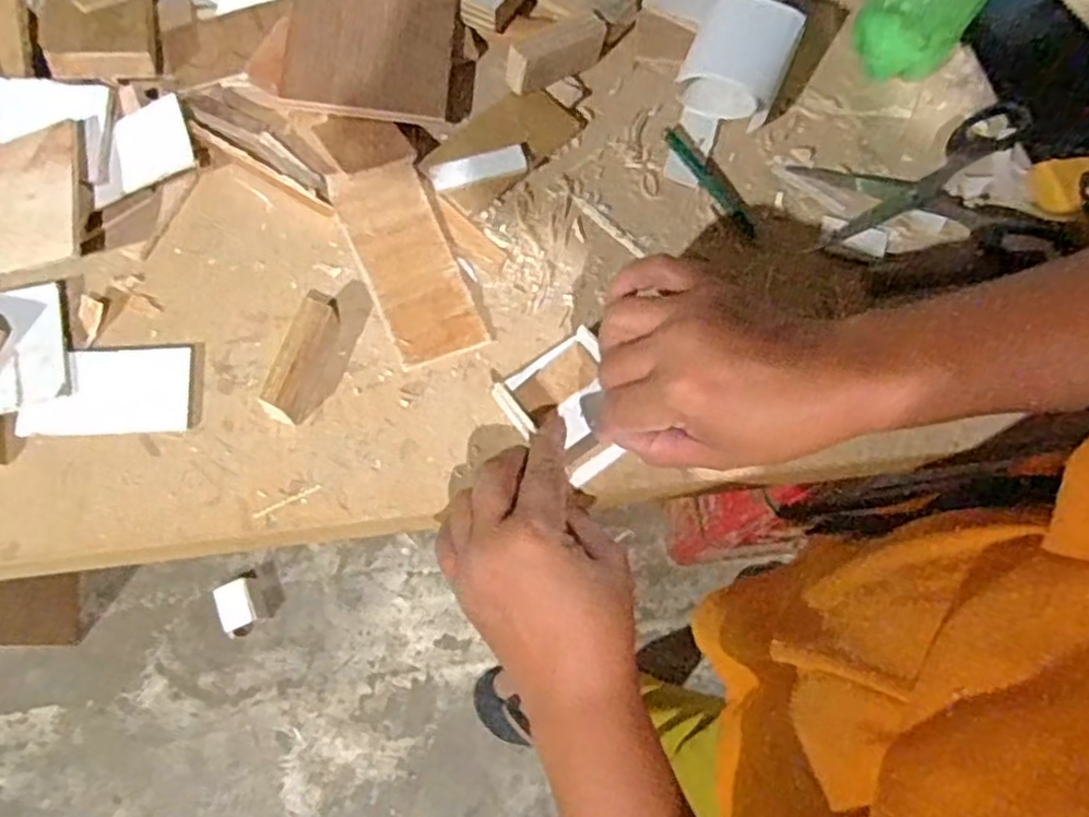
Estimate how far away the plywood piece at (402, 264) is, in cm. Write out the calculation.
Edge pixels: (365, 171), (449, 355)
Real size ≈ 11.9 cm
Apparent size = √((449 - 365)² + (355 - 171)²) = 202 px
Focal length ≈ 750 px
Depth = focal length × real size / apparent size = 750 × 11.9 / 202 = 44.2 cm
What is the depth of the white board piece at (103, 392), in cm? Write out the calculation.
Edge pixels: (17, 411), (190, 406)
Real size ≈ 10.1 cm
Apparent size = √((190 - 17)² + (411 - 406)²) = 173 px
Depth = focal length × real size / apparent size = 750 × 10.1 / 173 = 43.8 cm
